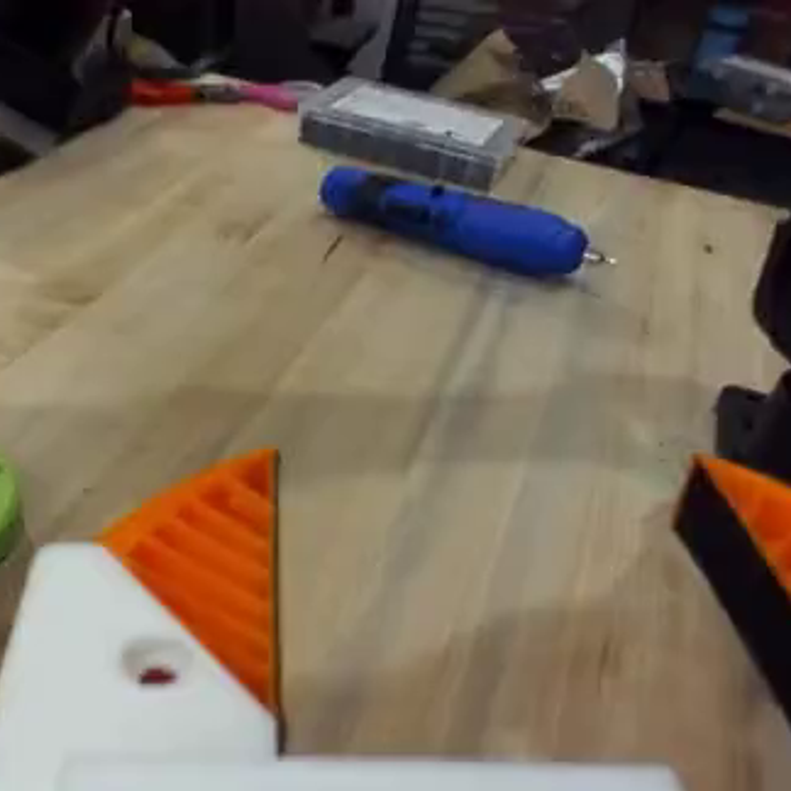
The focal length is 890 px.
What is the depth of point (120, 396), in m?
0.484
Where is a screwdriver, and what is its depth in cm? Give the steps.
Location: (518, 240)
Edge pixels: (320, 189), (611, 262)
Span in the image = √((611 - 320)² + (262 - 189)²) = 300 px
Real span ≈ 23.4 cm
Depth = focal length · real span / span in the image = 890 · 23.4 / 300 = 69.4 cm
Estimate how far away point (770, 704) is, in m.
0.364
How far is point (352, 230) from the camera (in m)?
0.691
